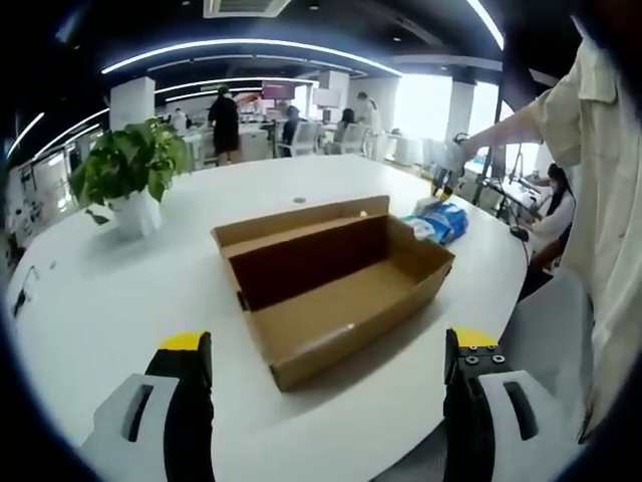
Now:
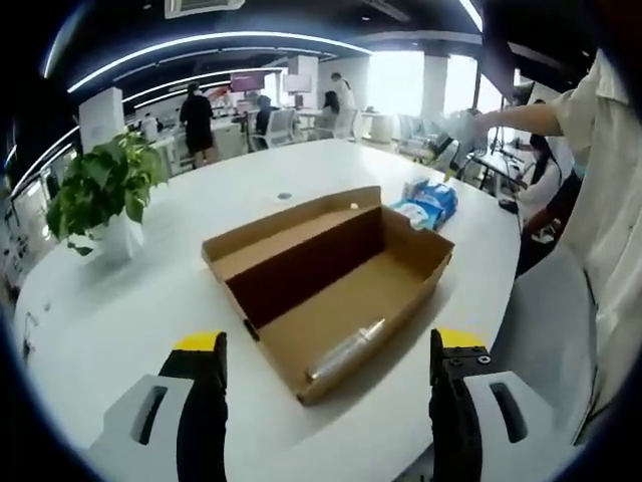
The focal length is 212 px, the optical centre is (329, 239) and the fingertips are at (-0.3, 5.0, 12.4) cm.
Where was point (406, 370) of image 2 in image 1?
[395, 371]
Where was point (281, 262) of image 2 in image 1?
[285, 251]
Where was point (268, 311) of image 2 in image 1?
[264, 297]
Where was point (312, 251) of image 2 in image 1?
[316, 246]
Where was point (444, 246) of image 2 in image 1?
[445, 256]
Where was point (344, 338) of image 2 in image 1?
[334, 331]
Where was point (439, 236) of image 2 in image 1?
[441, 247]
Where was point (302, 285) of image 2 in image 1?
[302, 278]
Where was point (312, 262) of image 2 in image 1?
[314, 257]
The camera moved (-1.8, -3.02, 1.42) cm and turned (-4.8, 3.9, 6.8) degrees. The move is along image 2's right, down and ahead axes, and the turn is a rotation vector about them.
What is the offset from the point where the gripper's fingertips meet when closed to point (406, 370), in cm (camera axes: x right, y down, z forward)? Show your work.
Match in image 1: (395, 371)
Lens distortion: too large to triangulate
Depth ≈ 22.1 cm
Right of the camera ≈ 10.0 cm
Down from the camera ≈ 16.8 cm
Offset = (right, down, depth) − fingertips = (10.0, 16.8, 22.1) − (-0.3, 5.0, 12.4) = (10.3, 11.8, 9.7) cm
Between the fingers? no
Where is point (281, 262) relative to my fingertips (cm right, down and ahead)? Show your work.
Match in image 1: (285, 251)
Lens distortion: small
Without the rotation = (285, 251) rotated by (4.8, -3.9, -6.8) degrees = (271, 239)
Parallax in y = 239 − 262 = -23 px
Pixels from centre = 239 − 239 = 0 px
Depth = (focal length × move down − pixels from centre × move ahead) ÷ parallax = (212 × (-3.02) − 0 × 1.42) ÷ (-23) = (-640.24 − 0) ÷ (-23) = -640.24 ÷ (-23) = 27.8 cm
Right of the camera = (x − centre x) × depth ÷ focal length = (281 − 329) × 27.8 ÷ 212 = -6.3 cm
Down from the camera = (y − centre y) × depth ÷ focal length = (262 − 239) × 27.8 ÷ 212 = 3.0 cm
Offset = (right, down, depth) − fingertips = (-6.3, 3.0, 27.8) − (-0.3, 5.0, 12.4) = (-6.0, -2.0, 15.4) cm
Between the fingers? no
